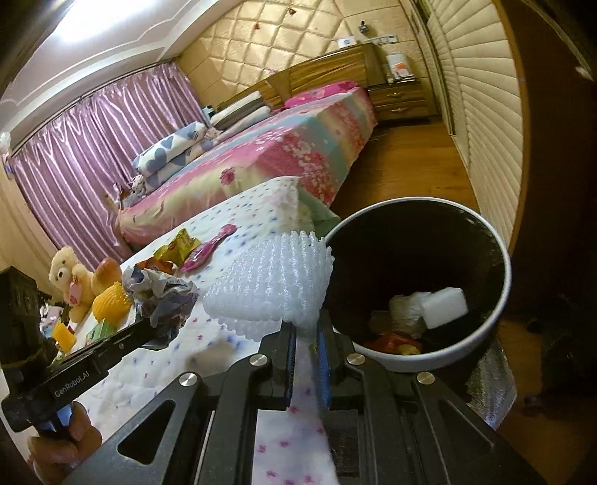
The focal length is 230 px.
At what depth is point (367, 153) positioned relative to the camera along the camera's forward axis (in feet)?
4.490

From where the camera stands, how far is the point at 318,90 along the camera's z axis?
1.545 m

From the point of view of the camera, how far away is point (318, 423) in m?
0.126

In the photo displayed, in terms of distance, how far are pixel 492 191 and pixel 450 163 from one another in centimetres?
61.9

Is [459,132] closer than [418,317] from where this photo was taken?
No

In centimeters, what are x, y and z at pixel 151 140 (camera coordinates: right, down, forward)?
(-172.9, -131.9, 195.6)

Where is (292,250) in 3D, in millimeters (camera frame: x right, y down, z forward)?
(-6, -4, 136)

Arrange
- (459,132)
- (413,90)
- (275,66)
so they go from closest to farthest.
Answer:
(459,132)
(413,90)
(275,66)

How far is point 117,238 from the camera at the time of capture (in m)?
1.697

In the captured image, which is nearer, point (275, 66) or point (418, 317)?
point (418, 317)

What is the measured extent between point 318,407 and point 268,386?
0.095 m

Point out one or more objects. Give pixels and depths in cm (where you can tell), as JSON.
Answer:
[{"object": "white foam net sleeve", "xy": [272, 283]}, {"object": "teddy bear", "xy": [71, 276]}, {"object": "white bin", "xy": [500, 298]}, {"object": "crumpled wrapper", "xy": [161, 294], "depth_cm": 14.4}, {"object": "white block", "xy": [443, 307], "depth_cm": 18.3}]

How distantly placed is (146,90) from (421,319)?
3.208 metres

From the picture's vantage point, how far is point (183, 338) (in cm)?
19.3

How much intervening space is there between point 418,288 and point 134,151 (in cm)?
274.4

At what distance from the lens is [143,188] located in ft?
4.748

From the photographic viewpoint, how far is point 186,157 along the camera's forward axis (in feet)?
4.806

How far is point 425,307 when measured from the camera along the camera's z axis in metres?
0.196
